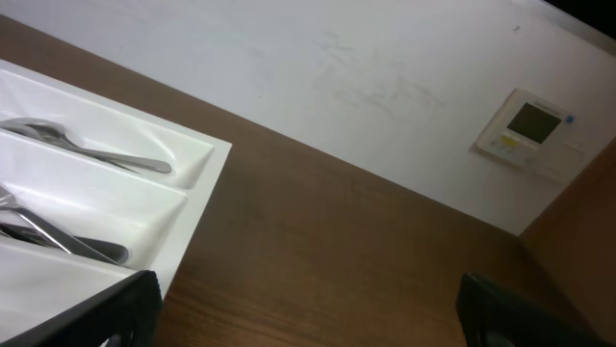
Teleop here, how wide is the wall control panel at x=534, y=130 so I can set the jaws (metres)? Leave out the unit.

0.128

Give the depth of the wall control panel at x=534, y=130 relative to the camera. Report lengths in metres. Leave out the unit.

0.588

